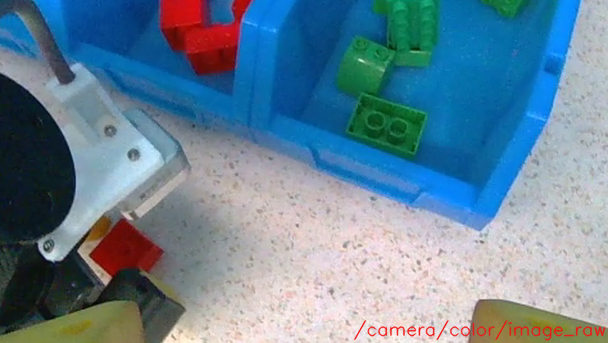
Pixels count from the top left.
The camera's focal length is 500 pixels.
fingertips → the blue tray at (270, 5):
21.2 centimetres.
